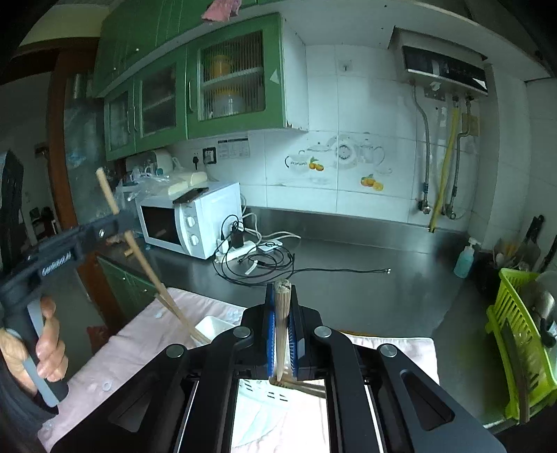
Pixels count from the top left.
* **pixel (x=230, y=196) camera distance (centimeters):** 89.7
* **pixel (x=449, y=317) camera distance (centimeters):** 45.9
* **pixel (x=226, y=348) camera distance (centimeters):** 6.9
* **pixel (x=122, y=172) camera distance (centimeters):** 106.5
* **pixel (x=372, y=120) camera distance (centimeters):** 70.6
